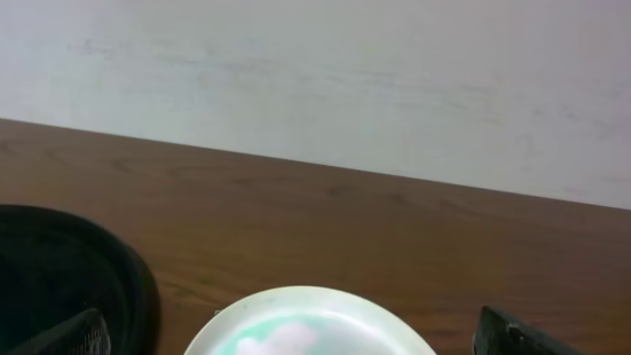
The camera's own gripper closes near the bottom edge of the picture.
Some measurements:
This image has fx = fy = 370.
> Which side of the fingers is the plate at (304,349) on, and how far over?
Right 1.5 cm
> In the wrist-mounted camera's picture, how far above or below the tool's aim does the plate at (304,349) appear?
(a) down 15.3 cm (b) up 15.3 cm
a
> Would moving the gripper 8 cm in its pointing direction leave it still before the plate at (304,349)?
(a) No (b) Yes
b
